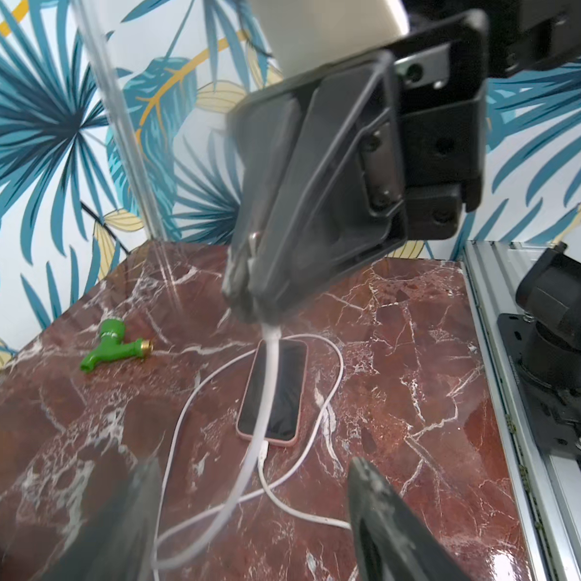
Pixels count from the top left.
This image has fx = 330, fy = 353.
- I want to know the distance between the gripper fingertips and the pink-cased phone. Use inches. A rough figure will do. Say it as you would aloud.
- twelve inches
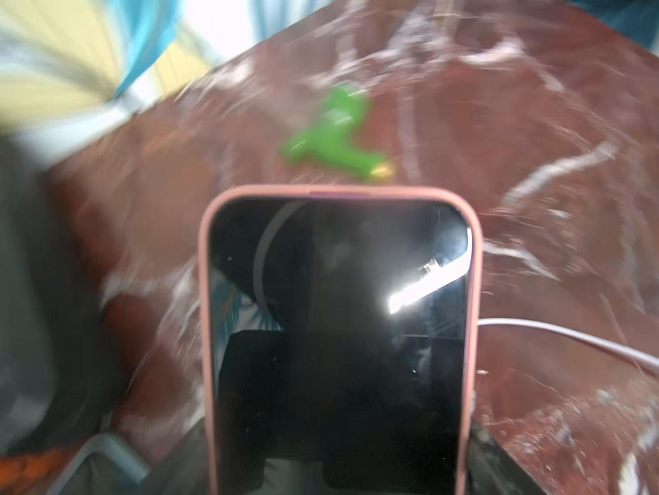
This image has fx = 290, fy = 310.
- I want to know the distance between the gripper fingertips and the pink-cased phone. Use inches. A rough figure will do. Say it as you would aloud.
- three inches
